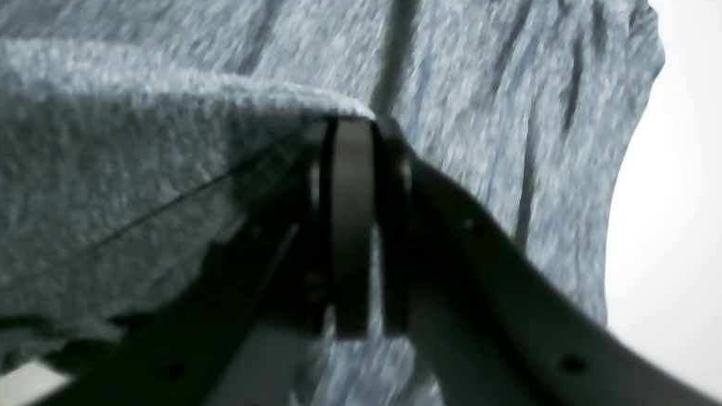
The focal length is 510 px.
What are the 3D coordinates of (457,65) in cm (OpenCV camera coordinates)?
(4.5, -6.4, 23.4)

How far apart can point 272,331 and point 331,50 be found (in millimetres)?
170

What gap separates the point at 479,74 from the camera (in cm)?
23.4

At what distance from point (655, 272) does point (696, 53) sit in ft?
0.410

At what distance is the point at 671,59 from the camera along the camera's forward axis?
26.6 centimetres

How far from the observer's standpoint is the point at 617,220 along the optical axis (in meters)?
0.242

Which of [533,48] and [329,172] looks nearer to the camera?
[329,172]

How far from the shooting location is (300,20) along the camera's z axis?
0.221 meters

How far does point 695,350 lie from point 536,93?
5.65 inches

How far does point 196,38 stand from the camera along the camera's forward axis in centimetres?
20.8

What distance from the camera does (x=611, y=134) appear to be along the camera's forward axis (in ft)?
0.809

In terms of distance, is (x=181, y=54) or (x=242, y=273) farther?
(x=181, y=54)

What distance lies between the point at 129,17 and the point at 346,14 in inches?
3.57

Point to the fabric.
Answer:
(46, 137)

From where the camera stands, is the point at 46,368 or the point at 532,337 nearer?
the point at 532,337

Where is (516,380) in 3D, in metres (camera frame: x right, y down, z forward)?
(0.017, 0.020, 0.058)

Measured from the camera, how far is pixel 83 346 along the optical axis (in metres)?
0.155

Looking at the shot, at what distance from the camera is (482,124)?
0.750 feet
